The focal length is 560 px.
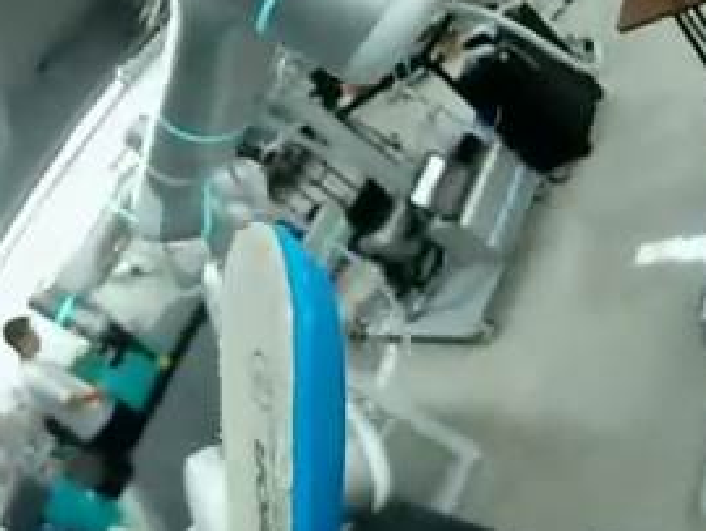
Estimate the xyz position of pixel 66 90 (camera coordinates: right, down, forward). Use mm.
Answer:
(-2274, -1519, 3952)

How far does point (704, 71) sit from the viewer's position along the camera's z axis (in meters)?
1.676

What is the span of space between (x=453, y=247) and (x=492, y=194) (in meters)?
0.249

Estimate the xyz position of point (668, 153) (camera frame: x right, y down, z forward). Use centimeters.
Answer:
(107.4, -41.7, 165.2)

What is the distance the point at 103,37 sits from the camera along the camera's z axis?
13.308 feet

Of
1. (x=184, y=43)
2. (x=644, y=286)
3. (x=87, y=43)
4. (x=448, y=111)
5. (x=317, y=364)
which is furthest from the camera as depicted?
(x=87, y=43)

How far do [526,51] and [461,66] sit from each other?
26.8cm

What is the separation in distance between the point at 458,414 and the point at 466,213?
0.694m

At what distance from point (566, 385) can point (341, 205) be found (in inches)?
81.28

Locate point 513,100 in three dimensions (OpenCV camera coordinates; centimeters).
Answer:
(60.9, -63.2, 197.6)

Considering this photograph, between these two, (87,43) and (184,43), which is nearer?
(184,43)

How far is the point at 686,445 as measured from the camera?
41.44 inches

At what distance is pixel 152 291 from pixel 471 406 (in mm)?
3236

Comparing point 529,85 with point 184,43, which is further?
point 529,85

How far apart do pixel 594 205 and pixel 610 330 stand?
55.4 centimetres

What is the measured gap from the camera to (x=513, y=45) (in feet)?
6.088

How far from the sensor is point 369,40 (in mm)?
330

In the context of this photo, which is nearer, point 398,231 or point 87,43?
point 398,231

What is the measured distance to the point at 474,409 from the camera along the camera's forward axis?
68.95 inches

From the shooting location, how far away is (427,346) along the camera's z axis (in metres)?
2.197

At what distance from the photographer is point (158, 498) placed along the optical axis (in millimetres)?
1510

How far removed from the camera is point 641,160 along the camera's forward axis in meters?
1.744

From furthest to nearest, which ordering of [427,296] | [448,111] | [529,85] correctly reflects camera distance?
[448,111] > [427,296] > [529,85]
